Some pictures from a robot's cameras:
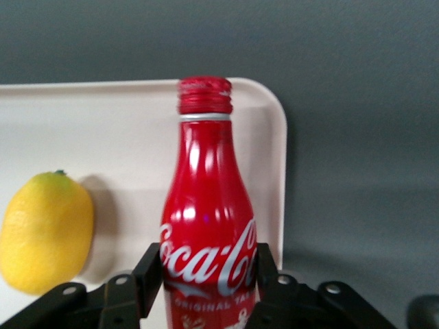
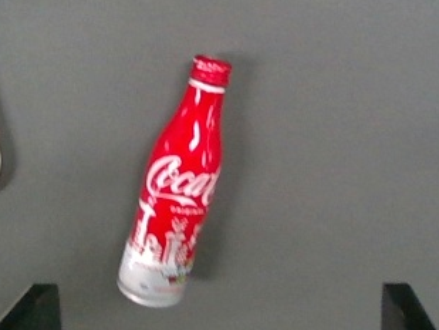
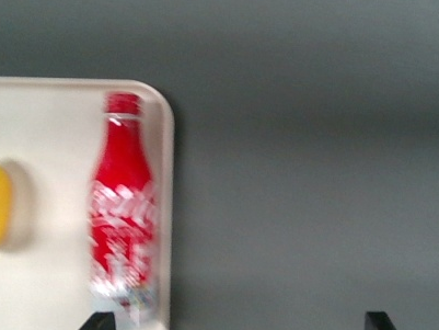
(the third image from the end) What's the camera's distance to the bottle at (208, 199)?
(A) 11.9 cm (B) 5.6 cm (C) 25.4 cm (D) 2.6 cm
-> (A) 11.9 cm
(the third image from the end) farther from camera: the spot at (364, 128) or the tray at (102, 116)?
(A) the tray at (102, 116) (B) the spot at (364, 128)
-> (A) the tray at (102, 116)
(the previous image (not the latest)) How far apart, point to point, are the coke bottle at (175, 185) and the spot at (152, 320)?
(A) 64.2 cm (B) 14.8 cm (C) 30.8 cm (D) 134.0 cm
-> (B) 14.8 cm
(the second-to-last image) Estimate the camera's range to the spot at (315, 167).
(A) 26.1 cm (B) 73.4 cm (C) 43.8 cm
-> (C) 43.8 cm
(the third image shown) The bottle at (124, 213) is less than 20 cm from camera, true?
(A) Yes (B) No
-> (B) No
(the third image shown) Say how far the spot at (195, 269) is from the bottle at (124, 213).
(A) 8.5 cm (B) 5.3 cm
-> (A) 8.5 cm
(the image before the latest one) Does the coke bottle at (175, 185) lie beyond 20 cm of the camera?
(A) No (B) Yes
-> (B) Yes
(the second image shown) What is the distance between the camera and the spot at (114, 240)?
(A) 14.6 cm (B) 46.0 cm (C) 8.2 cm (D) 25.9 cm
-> (B) 46.0 cm
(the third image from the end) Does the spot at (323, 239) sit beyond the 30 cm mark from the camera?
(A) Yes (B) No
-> (B) No
